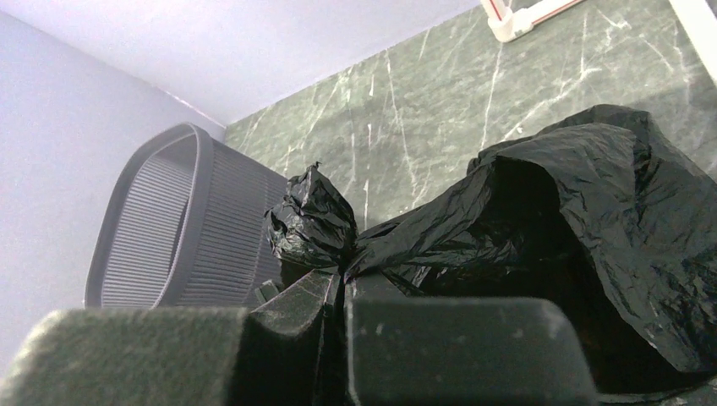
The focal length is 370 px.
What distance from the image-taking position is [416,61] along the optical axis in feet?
2.167

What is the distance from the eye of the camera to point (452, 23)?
2.088 feet

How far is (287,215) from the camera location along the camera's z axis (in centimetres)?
11.9

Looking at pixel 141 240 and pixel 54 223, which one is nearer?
pixel 141 240

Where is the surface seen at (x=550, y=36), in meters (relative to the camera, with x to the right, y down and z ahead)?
(0.264, -0.234, 0.517)

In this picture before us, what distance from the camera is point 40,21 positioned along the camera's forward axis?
2.384 ft

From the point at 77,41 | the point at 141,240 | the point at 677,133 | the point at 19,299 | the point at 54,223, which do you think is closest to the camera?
the point at 677,133

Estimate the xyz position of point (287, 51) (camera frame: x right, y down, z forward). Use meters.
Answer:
(-0.160, -0.310, 0.756)

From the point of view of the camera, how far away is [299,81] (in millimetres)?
841

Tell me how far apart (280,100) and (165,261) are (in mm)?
504

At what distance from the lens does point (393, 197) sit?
1.968ft

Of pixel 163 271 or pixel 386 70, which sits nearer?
pixel 163 271

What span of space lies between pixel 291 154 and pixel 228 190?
1.296 feet

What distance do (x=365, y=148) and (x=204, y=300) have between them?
393mm

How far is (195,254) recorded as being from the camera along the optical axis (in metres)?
0.369

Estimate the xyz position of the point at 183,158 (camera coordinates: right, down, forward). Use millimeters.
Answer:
(-253, -60, 509)

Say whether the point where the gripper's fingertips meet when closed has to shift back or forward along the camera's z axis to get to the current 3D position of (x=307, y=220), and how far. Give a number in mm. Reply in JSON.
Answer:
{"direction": "back", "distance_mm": 33}

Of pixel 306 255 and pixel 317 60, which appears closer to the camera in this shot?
pixel 306 255

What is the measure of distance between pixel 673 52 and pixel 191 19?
76.1 centimetres

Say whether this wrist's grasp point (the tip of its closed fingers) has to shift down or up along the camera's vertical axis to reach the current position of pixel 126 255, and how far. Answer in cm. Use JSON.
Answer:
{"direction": "down", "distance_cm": 5.5}

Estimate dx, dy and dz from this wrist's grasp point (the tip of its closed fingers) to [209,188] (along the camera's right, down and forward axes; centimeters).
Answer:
(-16.3, -3.3, 24.7)

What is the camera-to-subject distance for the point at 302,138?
79.8 cm

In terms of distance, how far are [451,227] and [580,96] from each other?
44.3 centimetres

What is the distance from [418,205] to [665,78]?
0.336 meters

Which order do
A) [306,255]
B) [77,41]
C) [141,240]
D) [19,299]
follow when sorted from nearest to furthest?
[306,255], [141,240], [19,299], [77,41]

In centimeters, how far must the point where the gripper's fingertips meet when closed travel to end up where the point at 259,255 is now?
31.9

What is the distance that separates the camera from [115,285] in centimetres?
48.1
